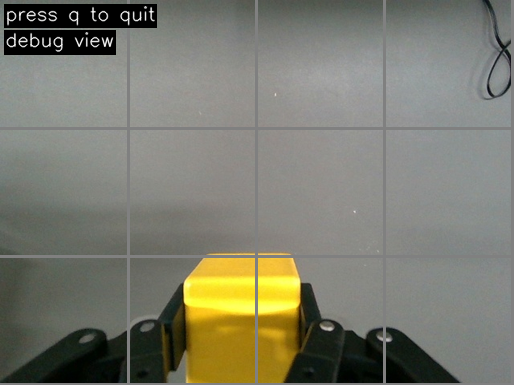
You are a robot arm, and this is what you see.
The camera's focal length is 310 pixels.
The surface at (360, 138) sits 504 mm from the camera.
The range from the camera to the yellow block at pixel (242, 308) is 131 mm.
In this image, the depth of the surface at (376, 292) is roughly 567 mm.
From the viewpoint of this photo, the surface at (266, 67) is 481 mm away.
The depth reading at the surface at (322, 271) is 558 mm.
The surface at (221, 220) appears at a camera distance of 538 mm.
